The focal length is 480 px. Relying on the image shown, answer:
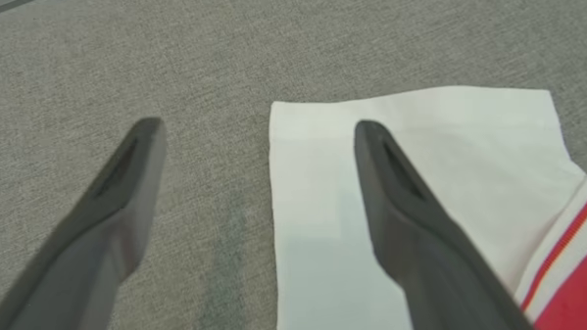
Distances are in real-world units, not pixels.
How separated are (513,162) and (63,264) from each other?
18.8 centimetres

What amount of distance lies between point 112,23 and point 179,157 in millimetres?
89

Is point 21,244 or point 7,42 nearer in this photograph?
point 21,244

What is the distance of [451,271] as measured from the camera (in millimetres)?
75

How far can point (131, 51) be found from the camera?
0.758ft

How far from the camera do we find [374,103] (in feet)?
0.719

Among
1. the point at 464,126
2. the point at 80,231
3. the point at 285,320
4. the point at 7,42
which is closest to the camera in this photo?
the point at 80,231

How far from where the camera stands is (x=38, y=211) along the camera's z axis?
0.202 meters

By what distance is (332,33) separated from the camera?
0.235 m

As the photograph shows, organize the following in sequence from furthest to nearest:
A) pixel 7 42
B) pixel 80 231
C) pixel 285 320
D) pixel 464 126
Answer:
1. pixel 7 42
2. pixel 464 126
3. pixel 285 320
4. pixel 80 231

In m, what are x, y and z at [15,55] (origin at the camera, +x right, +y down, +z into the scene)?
(-0.147, -0.057, 0.233)

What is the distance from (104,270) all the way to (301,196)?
0.134 metres

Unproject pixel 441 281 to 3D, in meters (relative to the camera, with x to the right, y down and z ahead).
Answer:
(0.021, 0.017, 0.075)

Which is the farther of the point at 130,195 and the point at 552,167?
the point at 552,167

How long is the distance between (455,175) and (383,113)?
39 mm

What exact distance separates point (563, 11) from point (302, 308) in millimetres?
193

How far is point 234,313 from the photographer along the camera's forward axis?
0.194 metres

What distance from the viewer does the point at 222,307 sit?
195mm

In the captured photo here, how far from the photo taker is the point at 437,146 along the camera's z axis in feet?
0.698

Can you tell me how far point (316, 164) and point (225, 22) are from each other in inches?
3.56

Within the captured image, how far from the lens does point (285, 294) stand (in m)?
0.196

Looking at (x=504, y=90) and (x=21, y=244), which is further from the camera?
(x=504, y=90)

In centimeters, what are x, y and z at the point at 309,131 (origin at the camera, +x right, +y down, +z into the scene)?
(0.7, -1.5, 21.1)
